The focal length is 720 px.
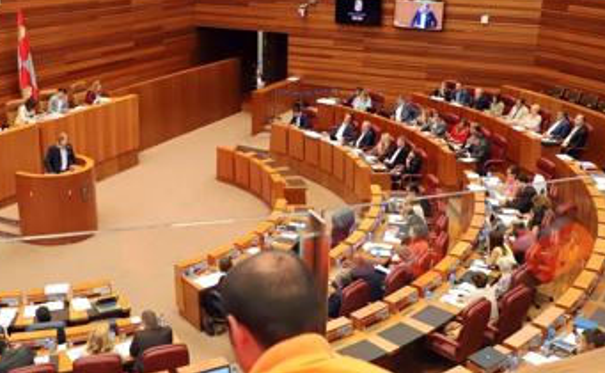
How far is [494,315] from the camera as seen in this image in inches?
254

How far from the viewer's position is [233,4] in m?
15.8

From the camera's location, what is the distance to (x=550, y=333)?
18.8ft

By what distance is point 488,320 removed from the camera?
20.4 ft

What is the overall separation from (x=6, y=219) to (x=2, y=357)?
16.0 feet

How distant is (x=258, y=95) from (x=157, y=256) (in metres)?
7.15

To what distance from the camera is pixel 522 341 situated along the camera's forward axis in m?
5.59

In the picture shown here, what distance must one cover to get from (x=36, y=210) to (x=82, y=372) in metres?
4.30

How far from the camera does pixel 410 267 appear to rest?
717 cm

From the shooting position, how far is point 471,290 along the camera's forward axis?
6.74 m

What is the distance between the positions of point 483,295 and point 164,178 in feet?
22.7

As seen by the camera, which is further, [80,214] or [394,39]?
[394,39]

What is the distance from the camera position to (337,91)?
14.7m

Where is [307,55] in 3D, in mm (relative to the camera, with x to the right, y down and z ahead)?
(108, -2834, 15507)

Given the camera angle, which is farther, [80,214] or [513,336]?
[80,214]

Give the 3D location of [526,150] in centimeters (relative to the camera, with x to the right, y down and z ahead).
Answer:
(336, -55, 1092)

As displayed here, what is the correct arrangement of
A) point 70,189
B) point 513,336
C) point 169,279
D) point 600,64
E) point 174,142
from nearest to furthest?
point 513,336, point 169,279, point 70,189, point 600,64, point 174,142

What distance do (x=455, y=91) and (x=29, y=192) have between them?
25.6 ft

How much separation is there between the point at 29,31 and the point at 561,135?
347 inches

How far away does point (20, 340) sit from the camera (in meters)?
6.05

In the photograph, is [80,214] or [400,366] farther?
[80,214]

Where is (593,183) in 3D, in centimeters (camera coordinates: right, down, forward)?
(183, -2, 459)

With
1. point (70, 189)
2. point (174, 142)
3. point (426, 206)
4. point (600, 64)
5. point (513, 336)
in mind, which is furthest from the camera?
point (174, 142)
